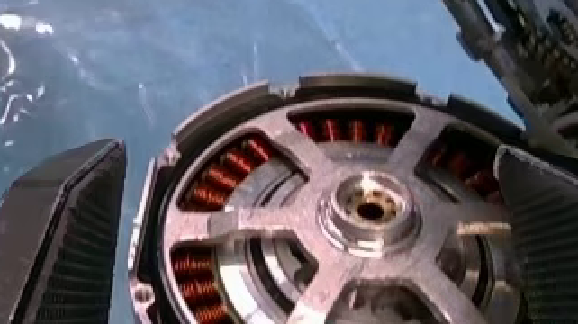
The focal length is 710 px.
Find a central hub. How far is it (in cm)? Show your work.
Location: (373, 216)
Edges: (327, 230), (411, 197)
Span in pixels = sqrt((411 - 327)**2 + (230 - 197)**2) = 90 px
Actual span ~ 1.7 cm
Distance from the camera = focal length * actual span / span in pixels = 710 * 1.7 / 90 = 13.4 cm
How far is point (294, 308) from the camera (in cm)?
12.1
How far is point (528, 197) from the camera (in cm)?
9.3
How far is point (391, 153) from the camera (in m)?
0.146
